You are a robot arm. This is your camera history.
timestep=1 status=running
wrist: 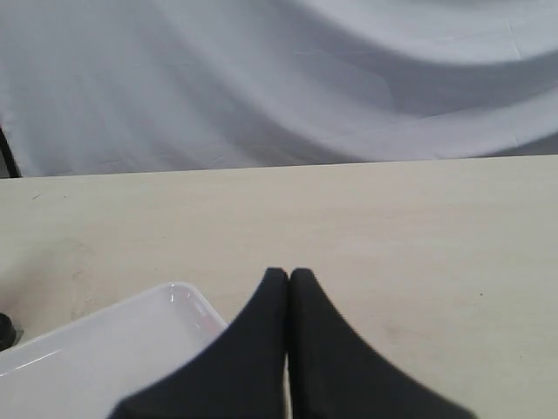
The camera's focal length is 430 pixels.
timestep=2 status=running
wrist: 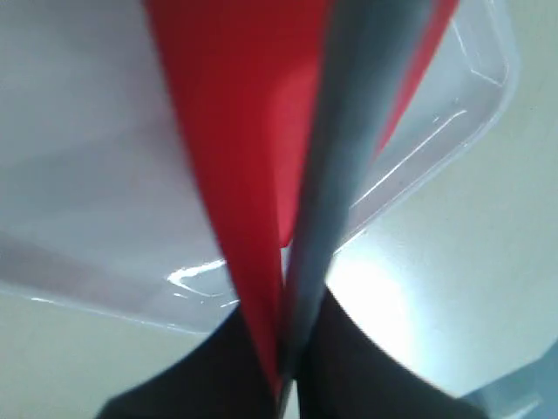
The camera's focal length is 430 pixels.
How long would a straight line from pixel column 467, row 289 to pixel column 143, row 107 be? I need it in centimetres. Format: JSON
{"value_cm": 36.8}

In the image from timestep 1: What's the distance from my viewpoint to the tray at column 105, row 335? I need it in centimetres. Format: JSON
{"value_cm": 39.6}

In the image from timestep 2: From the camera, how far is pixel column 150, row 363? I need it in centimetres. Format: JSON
{"value_cm": 25.9}

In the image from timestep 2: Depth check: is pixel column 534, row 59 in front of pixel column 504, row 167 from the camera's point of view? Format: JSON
{"value": true}

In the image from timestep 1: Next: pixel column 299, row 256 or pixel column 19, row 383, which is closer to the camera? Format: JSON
{"value": "pixel column 19, row 383"}

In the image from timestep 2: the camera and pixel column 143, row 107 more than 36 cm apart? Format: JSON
{"value": false}

